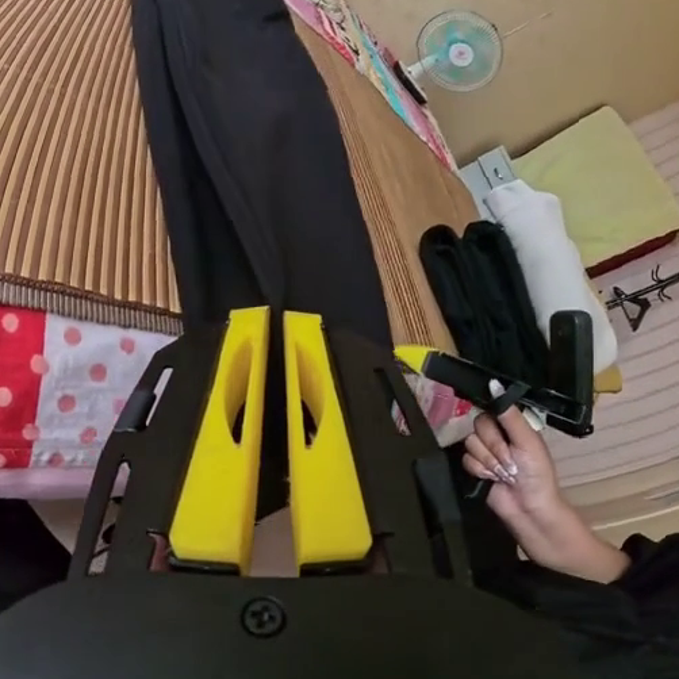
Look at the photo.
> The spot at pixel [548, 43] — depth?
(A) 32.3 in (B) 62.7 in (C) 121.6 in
B
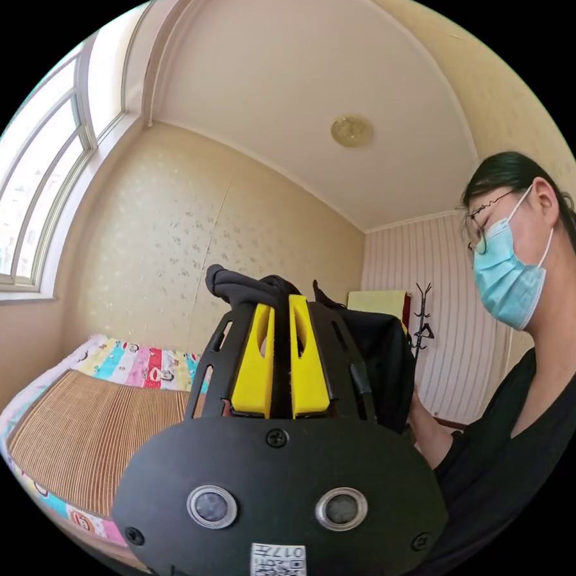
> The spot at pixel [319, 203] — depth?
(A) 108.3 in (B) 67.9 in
A
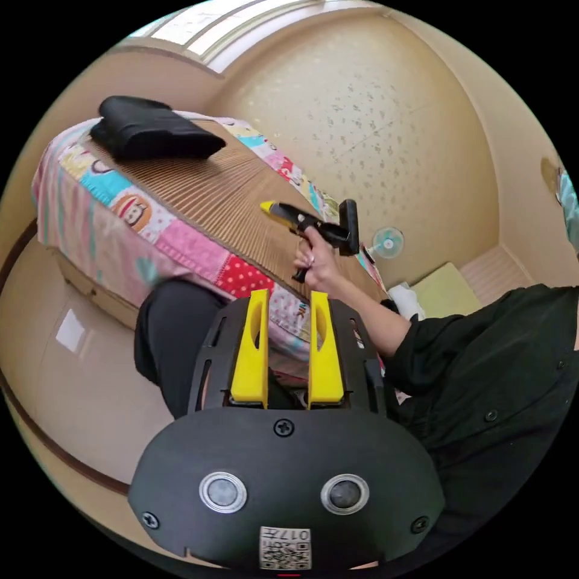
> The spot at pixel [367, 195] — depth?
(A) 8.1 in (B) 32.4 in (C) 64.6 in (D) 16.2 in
C
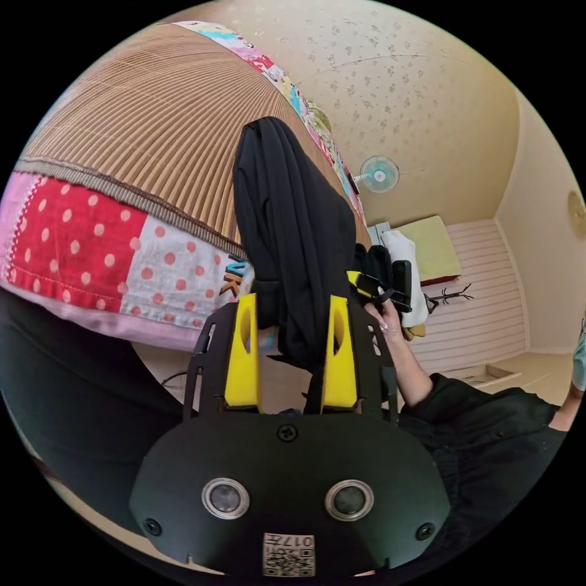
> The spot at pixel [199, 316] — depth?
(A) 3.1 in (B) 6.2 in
B
